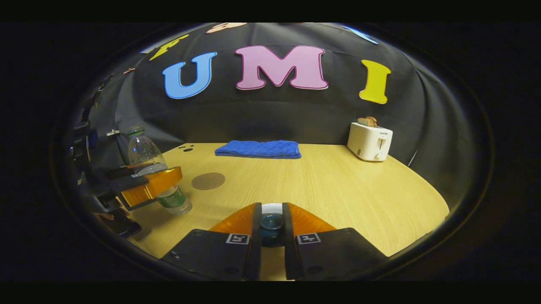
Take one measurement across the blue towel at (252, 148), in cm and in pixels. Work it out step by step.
Physical span ≈ 36.8 cm
Endpoints: (218, 148), (299, 149)
Span in the image = √((299 − 218)² + (149 − 148)²) = 81 px
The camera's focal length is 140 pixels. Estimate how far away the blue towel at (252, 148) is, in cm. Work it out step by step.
Depth = focal length × physical span / span in the image = 140 × 36.8 / 81 = 63.6 cm
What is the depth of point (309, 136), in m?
0.678
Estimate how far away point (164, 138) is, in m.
0.691
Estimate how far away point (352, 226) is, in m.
0.194
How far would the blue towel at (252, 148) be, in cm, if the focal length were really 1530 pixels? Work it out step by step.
Depth = focal length × physical span / span in the image = 1530 × 36.8 / 81 = 695.1 cm
